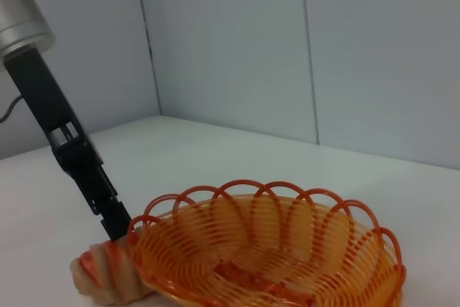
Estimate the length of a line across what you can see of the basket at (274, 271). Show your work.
Real span ≈ 17.4 cm
Opposite edges: (134, 257), (406, 271)
Span in the image = sqrt((406 - 134)^2 + (271 - 257)^2) = 272 px
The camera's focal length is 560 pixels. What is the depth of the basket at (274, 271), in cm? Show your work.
Depth = focal length * real span / span in the image = 560 * 17.4 / 272 = 35.8 cm
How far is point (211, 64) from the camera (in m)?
0.852
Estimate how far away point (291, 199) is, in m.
0.416
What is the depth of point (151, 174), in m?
0.693
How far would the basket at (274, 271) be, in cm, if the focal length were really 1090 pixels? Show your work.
Depth = focal length * real span / span in the image = 1090 * 17.4 / 272 = 69.7 cm
